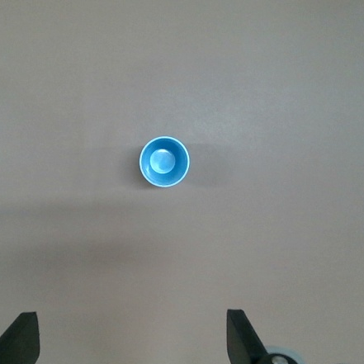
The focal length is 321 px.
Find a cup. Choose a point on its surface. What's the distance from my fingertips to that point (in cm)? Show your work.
Where the fingertips would meet: at (133, 315), depth ≈ 16.4 cm
Cup: at (165, 161), depth ≈ 59.4 cm
Ahead = object depth - fingertip depth = 59.4 - 16.4 = 43.0 cm
Right of the fingertips ≈ 3.2 cm
Down from the fingertips ≈ -13.0 cm
Straight-line distance = √(ahead² + right² + down²) = √(43.0² + 3.2² + (-13.0)²) = 45.0 cm
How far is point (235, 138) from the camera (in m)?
0.59
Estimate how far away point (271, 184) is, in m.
0.60
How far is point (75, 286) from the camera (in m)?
0.64
